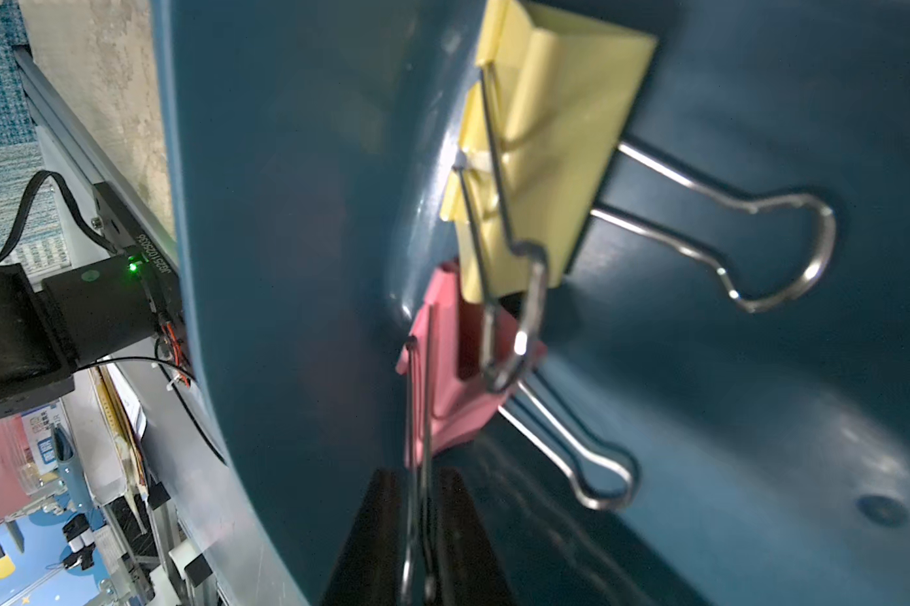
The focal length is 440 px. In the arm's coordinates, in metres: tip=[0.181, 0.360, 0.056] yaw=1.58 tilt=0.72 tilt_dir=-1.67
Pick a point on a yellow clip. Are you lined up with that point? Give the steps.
Yellow clip: pixel (568, 63)
Going straight down, the gripper lands at: (497, 414)
Offset right in the picture ≈ 0.015 m
Offset up in the picture ≈ 0.082 m
Picture right, in the arm's axes = (cos(yaw), sin(yaw)) = (cos(1.58), sin(1.58)) = (-0.009, 1.000)
Picture up, in the arm's axes = (-sin(yaw), cos(yaw)) = (-1.000, -0.009)
Move = offset right × picture right + offset up × picture up = 0.015 × (-0.009, 1.000) + 0.082 × (-1.000, -0.009) = (-0.082, 0.014) m
Target = tip + move = (0.181, 0.360) + (-0.082, 0.014) = (0.099, 0.374) m
Length of the move = √((-0.082)² + 0.014²) = 0.083 m
Lined up (within 0.02 m)? 0.083 ≥ 0.02, so no
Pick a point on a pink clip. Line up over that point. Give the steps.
Pink clip: pixel (446, 324)
Going straight down, the gripper lands at: (497, 414)
Offset right in the picture ≈ -0.011 m
Offset up in the picture ≈ 0.026 m
Picture right, in the arm's axes = (cos(yaw), sin(yaw)) = (cos(1.58), sin(1.58)) = (-0.009, 1.000)
Picture up, in the arm's axes = (-sin(yaw), cos(yaw)) = (-1.000, -0.009)
Move = offset right × picture right + offset up × picture up = -0.011 × (-0.009, 1.000) + 0.026 × (-1.000, -0.009) = (-0.026, -0.011) m
Target = tip + move = (0.181, 0.360) + (-0.026, -0.011) = (0.155, 0.349) m
Length of the move = √((-0.026)² + (-0.011)²) = 0.028 m
Lined up before moving (within 0.02 m)? 0.028 ≥ 0.02, so no
